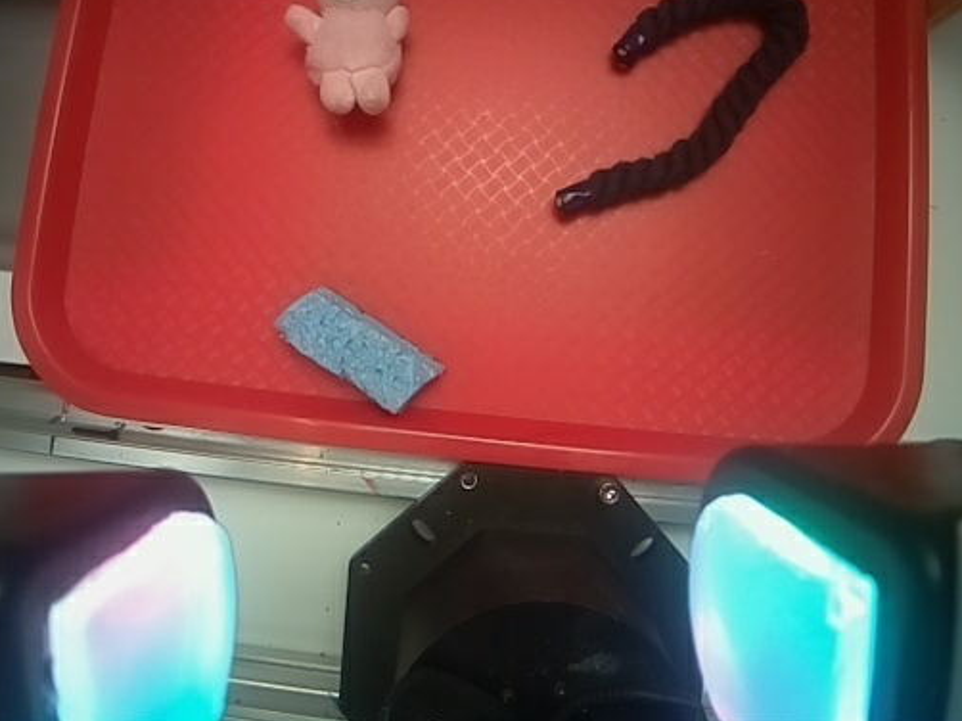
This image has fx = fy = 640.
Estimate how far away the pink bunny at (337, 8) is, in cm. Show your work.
Real size ≈ 5.2 cm
Edges: (288, 8), (407, 10)
Size in pixels = sqrt((407 - 288)^2 + (10 - 8)^2) = 119 px
Depth = focal length * real size / size in pixels = 640 * 5.2 / 119 = 28.0 cm
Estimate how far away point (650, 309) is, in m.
0.29
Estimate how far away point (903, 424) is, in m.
0.27
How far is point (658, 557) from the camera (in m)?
0.25
